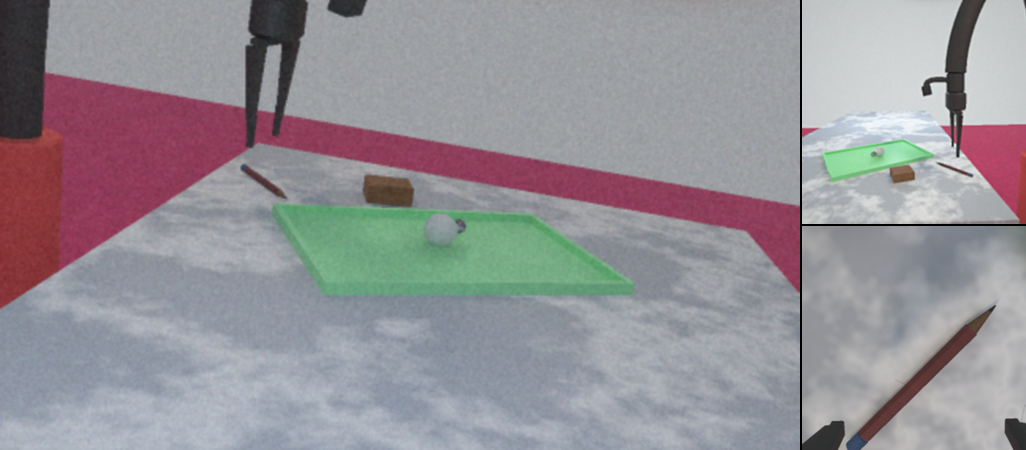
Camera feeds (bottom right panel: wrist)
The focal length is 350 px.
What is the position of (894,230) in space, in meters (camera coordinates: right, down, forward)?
(-0.010, -0.055, 0.179)

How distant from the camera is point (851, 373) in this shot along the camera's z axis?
0.640 ft

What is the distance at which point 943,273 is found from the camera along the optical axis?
0.18m

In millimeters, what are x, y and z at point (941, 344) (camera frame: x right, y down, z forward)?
(15, 4, 191)

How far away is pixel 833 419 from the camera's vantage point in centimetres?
20.1

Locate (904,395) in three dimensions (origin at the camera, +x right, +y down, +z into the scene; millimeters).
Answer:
(-5, 31, 189)

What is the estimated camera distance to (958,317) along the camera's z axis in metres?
0.19

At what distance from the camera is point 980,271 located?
7.20 inches

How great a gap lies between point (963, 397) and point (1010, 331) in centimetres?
4.5

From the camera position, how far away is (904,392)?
0.19 meters

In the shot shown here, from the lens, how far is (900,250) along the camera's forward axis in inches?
7.13

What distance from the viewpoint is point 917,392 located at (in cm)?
19.1

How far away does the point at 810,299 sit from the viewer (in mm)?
187
